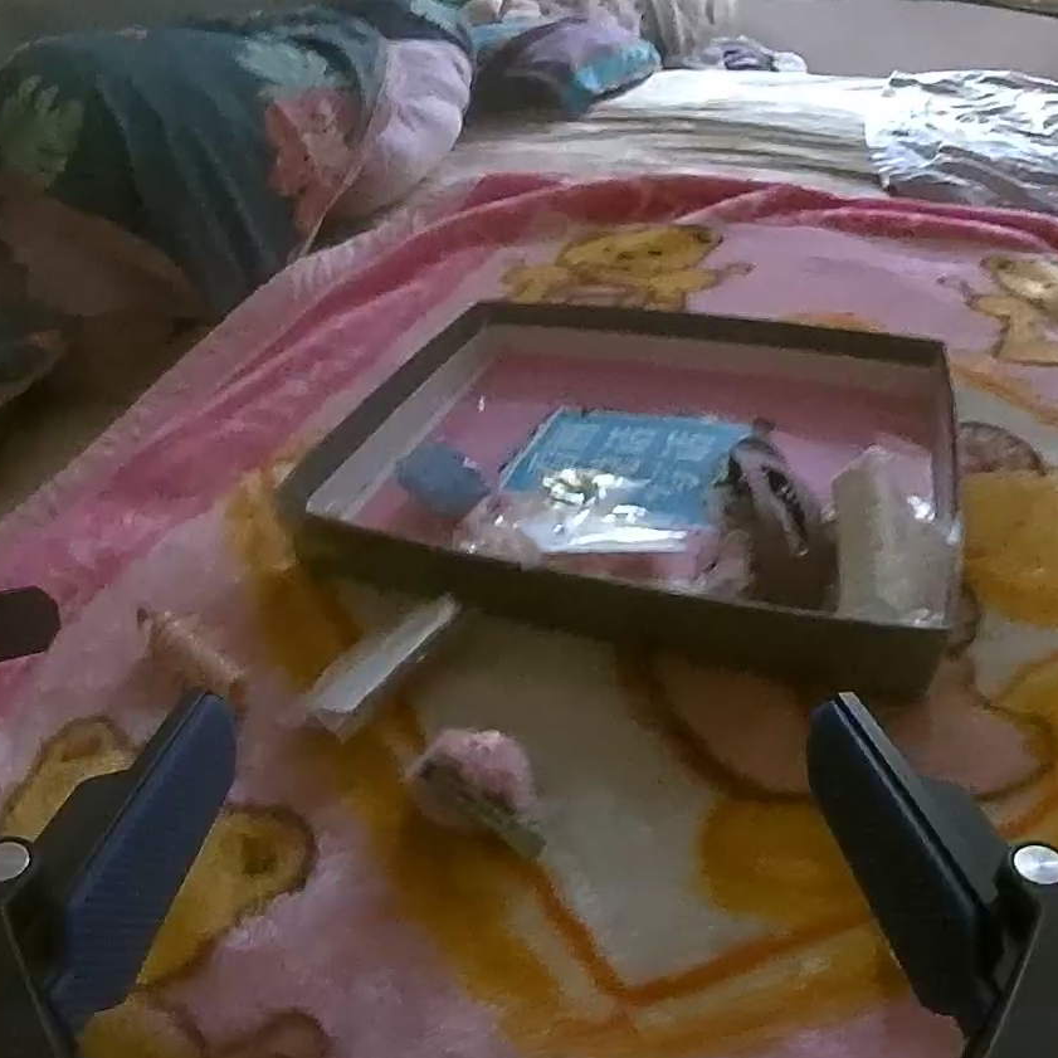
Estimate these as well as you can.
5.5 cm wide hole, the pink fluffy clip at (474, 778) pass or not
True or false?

true

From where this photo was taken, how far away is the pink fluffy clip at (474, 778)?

about 22.9 cm

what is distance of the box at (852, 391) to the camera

about 41.5 cm

